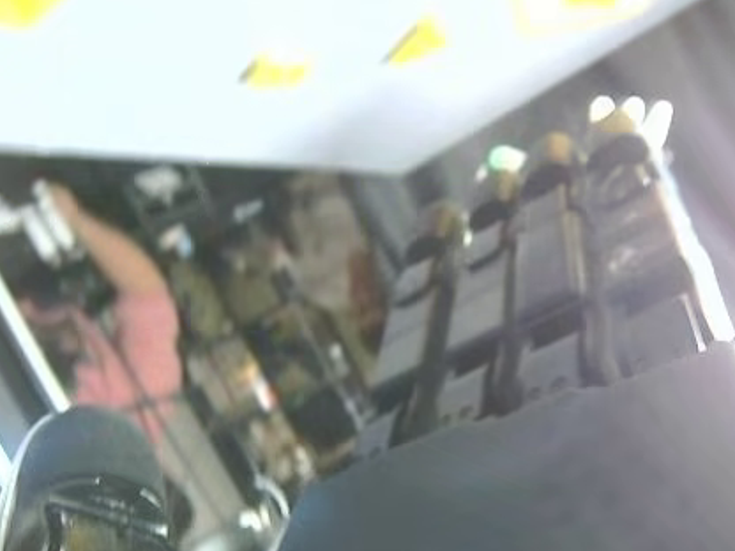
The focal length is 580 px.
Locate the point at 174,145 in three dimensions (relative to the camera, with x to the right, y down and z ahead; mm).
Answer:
(-124, -83, 413)

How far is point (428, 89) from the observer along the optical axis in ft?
1.738

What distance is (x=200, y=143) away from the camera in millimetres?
426

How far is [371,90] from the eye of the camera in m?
0.476

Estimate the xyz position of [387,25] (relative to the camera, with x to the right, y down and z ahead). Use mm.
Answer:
(15, -163, 400)

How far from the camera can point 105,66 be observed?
1.028 feet

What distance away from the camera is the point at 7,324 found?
18.84 inches

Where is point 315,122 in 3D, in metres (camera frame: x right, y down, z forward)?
(-0.039, -0.118, 0.479)

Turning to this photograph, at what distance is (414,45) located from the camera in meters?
0.435

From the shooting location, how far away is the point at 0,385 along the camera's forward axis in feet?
1.493

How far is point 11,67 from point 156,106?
86 mm

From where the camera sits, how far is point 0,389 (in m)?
0.454

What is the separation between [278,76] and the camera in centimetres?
39.6
